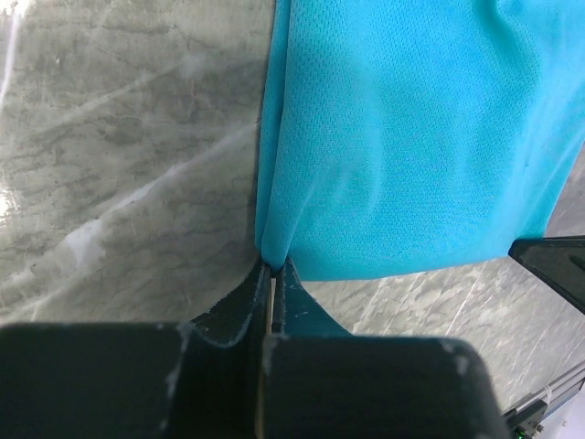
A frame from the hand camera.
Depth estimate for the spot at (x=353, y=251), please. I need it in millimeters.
About 165 millimeters.
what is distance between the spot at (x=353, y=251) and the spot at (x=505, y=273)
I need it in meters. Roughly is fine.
About 0.19 meters.
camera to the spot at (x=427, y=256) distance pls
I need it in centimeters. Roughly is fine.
About 19 centimeters.
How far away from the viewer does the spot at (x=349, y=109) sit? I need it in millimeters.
About 138 millimeters.
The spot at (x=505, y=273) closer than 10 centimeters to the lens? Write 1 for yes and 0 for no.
0
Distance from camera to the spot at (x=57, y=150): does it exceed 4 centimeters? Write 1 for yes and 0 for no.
1
